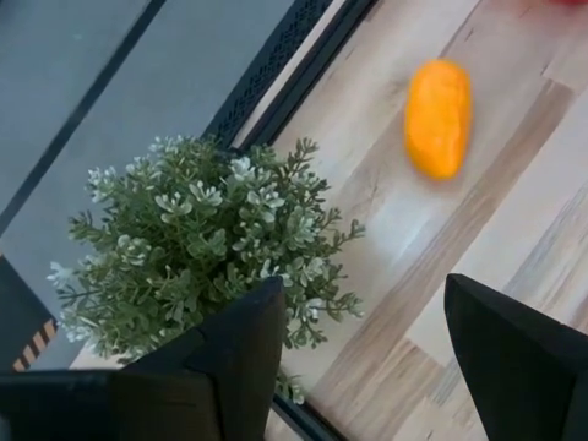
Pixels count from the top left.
**Question:** A laser rangefinder at the camera fires one pulse that strikes both the orange pepper near (439,109) and the bushy potted plant near (216,222). Does the reflection off the orange pepper near (439,109) come back earlier?
**Answer:** No.

**Question:** If this photo were printed on clear film and viewed from the front, would the orange pepper near (439,109) be on the right or left of the bushy potted plant near (216,222)?
**Answer:** Right.

**Question:** Considering only the bushy potted plant near (216,222) and the orange pepper near (439,109), is the bushy potted plant near (216,222) in the background or the foreground?
**Answer:** The foreground.

**Question:** If the arm picks up the bushy potted plant near (216,222) and sets it down on the orange pepper near (439,109), is its sideways motion in the image leftward?
**Answer:** No.

**Question:** If you swept your eyes down from the top edge of the picture, which of the bushy potted plant near (216,222) or the orange pepper near (439,109) would you come to first?
**Answer:** The orange pepper.

